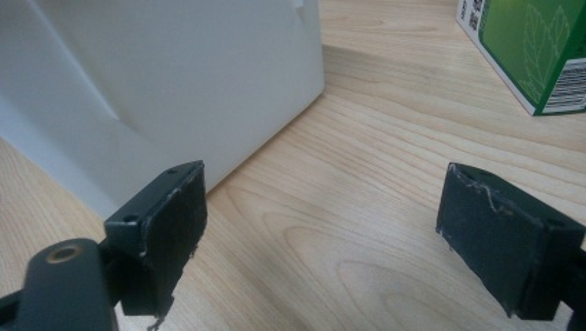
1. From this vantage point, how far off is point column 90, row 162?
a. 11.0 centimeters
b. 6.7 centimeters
a
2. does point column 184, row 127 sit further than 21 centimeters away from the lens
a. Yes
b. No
b
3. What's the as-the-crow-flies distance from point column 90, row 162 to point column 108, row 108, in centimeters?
2.1 centimeters
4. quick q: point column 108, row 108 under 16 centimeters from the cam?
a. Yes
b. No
a
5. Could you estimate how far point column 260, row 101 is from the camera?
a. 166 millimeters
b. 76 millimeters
a
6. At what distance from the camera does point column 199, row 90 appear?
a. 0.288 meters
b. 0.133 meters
b
